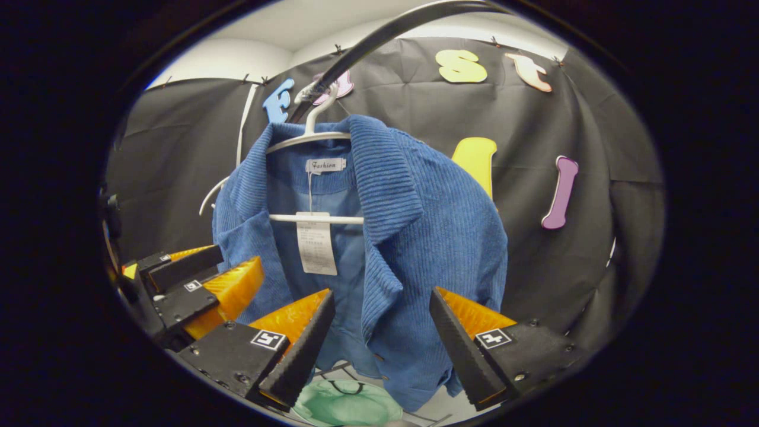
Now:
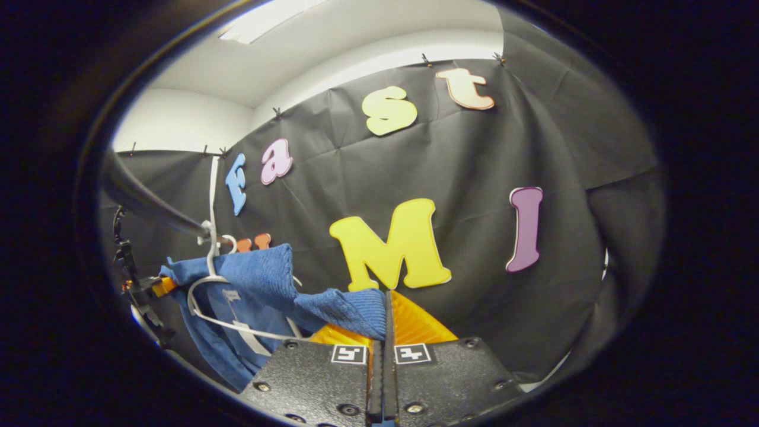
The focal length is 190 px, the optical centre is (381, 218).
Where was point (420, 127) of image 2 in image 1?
[488, 86]
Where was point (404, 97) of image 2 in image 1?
[476, 61]
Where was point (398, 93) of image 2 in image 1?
[470, 56]
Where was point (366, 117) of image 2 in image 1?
[439, 66]
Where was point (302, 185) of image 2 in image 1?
[361, 107]
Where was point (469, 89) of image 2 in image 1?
[533, 73]
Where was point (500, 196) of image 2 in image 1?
[547, 158]
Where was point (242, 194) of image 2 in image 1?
[283, 113]
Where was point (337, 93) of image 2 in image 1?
[408, 43]
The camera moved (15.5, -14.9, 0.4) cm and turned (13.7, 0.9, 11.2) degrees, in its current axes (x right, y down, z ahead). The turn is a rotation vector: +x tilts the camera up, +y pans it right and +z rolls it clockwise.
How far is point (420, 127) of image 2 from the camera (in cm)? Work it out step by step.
Match in image 1: (488, 86)
Lens distortion: too large to triangulate
Depth by eye ≈ 59.1 cm
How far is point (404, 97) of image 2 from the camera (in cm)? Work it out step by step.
Match in image 1: (476, 61)
Lens distortion: too large to triangulate
Depth by eye ≈ 61.0 cm
